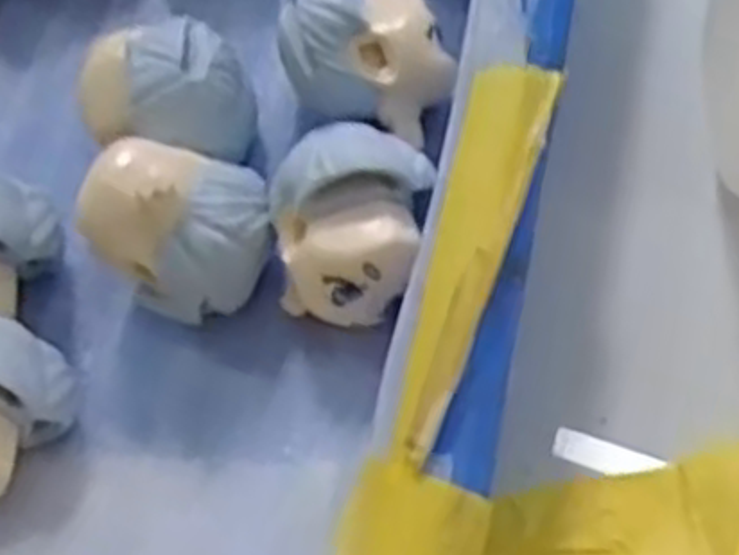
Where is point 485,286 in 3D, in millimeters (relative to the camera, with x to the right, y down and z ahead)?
(15, 1, 149)

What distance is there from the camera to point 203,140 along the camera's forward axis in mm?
183

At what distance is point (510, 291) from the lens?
0.150 m

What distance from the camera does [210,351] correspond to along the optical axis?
0.606ft

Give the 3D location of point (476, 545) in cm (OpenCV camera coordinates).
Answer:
(1.3, 3.2, 14.2)

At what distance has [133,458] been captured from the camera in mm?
178

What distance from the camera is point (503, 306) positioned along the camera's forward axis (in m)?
0.150

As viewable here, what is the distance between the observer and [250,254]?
0.176 meters

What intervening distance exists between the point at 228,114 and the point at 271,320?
0.032 metres

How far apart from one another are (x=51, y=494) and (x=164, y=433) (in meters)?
0.017

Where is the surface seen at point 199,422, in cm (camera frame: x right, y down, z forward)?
(-2.4, 2.1, 18.1)

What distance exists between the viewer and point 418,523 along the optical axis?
141 millimetres

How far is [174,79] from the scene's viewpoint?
7.00 inches

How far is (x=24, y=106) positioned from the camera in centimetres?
20.8
